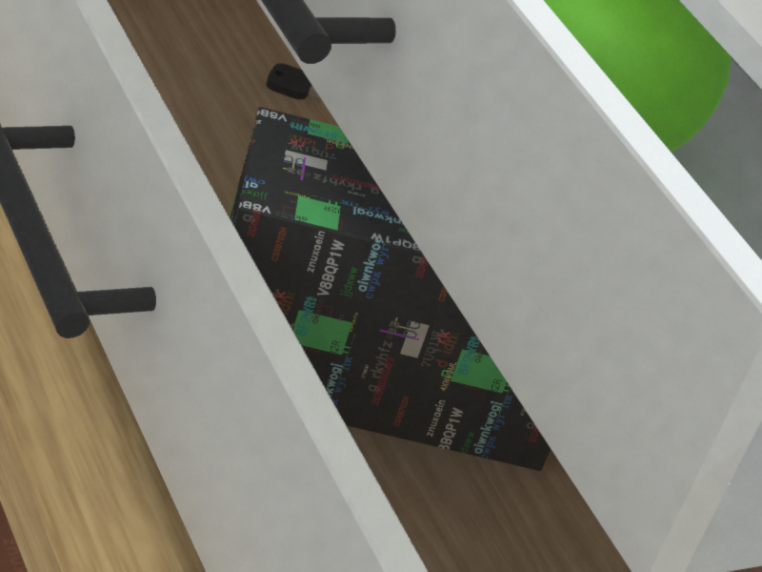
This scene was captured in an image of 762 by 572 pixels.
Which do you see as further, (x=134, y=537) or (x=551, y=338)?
(x=134, y=537)

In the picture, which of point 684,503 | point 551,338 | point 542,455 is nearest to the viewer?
point 684,503

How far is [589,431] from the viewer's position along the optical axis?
51.5 centimetres

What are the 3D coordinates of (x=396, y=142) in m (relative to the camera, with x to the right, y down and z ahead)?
(0.005, -0.044, 0.599)

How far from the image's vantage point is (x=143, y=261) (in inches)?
25.05

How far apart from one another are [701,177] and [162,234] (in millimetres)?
187

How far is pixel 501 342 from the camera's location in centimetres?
55.1

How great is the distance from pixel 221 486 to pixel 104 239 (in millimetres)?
119

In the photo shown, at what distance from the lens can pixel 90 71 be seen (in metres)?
0.67

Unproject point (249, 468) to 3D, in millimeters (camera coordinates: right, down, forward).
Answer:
(-39, 54, 571)

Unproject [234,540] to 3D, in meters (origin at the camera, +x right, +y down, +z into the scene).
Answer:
(-0.044, 0.077, 0.583)

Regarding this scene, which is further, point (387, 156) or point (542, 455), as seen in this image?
point (542, 455)

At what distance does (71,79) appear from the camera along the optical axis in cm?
68.7

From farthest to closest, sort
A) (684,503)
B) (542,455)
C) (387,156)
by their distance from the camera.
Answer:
(542,455)
(387,156)
(684,503)

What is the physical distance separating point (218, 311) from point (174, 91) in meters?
0.25

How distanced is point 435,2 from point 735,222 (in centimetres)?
14.2

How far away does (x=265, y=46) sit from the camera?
862mm

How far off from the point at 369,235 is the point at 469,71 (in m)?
0.09

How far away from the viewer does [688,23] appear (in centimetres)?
61.1

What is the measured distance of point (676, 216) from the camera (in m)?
0.47

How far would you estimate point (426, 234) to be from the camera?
586 mm

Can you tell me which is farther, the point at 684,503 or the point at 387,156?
the point at 387,156

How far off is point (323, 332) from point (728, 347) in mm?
216
